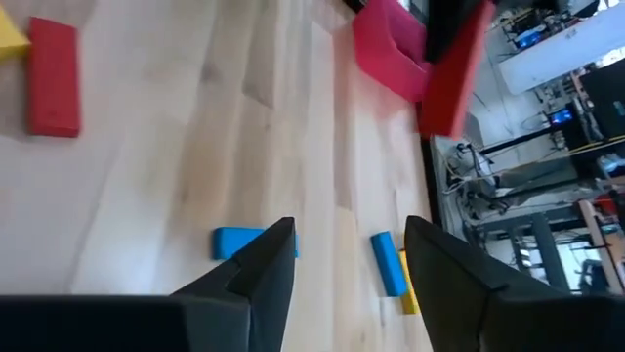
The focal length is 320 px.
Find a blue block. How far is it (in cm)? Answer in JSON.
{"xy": [387, 257], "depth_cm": 38.2}
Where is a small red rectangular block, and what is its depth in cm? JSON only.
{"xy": [53, 57], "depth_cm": 19.8}
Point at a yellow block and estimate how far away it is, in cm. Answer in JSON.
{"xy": [14, 42], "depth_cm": 18.6}
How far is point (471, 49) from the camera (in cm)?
20.3
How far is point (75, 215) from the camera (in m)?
0.193
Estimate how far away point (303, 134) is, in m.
0.365
